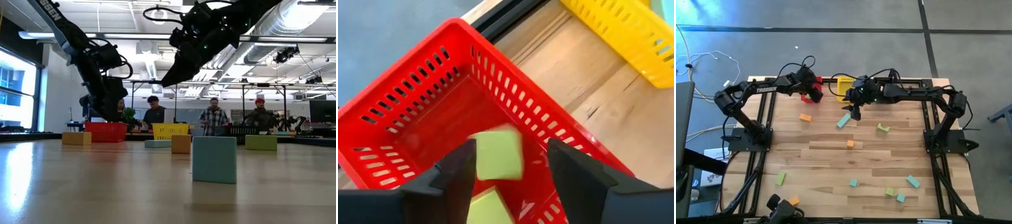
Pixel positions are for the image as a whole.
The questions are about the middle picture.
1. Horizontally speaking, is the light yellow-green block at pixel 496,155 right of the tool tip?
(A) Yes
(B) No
(B)
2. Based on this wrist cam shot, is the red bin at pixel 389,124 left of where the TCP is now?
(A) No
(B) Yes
(B)
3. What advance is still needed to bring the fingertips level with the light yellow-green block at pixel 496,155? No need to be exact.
12 millimeters
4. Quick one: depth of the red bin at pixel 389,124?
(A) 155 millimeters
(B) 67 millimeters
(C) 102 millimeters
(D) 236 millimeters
(A)
